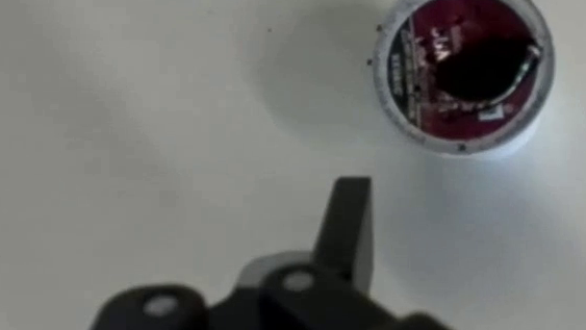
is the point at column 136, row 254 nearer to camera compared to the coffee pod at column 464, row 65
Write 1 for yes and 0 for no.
0
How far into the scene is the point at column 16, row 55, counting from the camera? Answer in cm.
30.6 centimetres
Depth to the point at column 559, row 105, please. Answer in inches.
8.9 inches
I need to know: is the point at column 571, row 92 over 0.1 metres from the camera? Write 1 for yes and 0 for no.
1
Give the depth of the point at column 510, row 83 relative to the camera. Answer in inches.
7.4 inches
